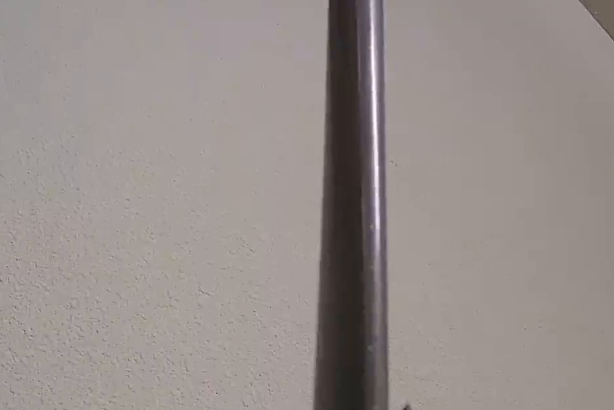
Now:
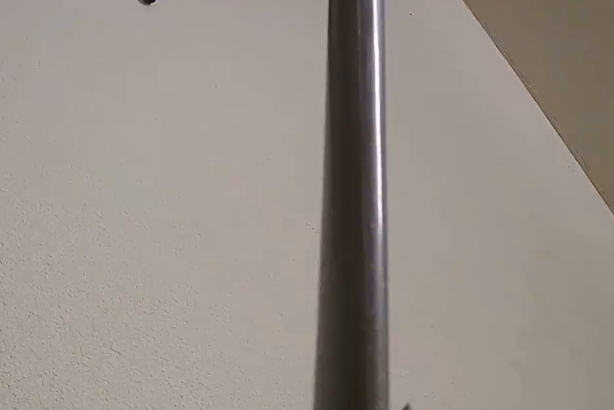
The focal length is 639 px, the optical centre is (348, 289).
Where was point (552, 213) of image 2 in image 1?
out of view
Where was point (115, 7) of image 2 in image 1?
out of view
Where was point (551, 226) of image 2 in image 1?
out of view
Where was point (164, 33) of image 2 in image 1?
out of view
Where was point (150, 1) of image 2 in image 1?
out of view
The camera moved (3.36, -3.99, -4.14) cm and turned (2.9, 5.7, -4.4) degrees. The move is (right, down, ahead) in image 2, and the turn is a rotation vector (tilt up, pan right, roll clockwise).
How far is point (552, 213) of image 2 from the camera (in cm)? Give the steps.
Match in image 1: out of view, so can't triangulate
Depth by eye: about 157.7 cm
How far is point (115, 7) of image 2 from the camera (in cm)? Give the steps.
Match in image 1: out of view, so can't triangulate
Depth by eye: about 88.2 cm
